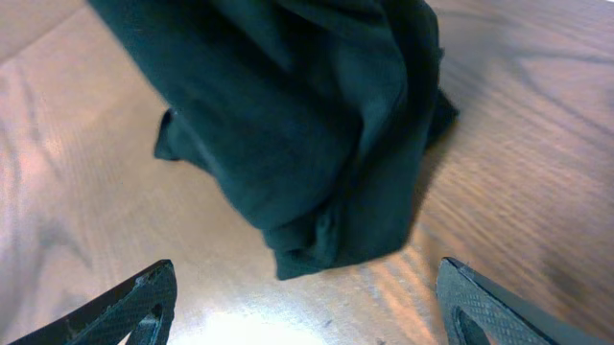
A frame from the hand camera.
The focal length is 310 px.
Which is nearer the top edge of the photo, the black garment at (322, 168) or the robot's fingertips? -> the black garment at (322, 168)
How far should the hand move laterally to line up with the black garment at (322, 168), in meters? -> 0.010 to the right
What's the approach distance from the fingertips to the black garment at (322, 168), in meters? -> 0.088
